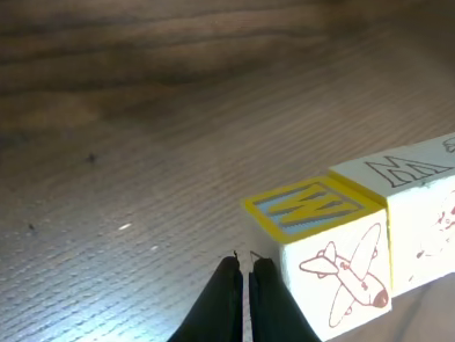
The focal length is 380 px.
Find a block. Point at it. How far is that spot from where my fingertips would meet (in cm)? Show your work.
Where the fingertips would meet: at (244, 277), depth ~ 9.5 cm
Block: at (318, 223), depth ~ 9.0 cm
Ahead = object depth - fingertip depth = 9.0 - 9.5 = -0.5 cm
Right of the fingertips ~ 1.8 cm
Down from the fingertips ~ -1.5 cm
Total distance = sqrt(ahead**2 + right**2 + down**2) = sqrt((-0.5)**2 + 1.8**2 + (-1.5)**2) = 2.4 cm
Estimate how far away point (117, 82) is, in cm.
18.1
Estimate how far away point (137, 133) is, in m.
0.183
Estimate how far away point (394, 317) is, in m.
0.249
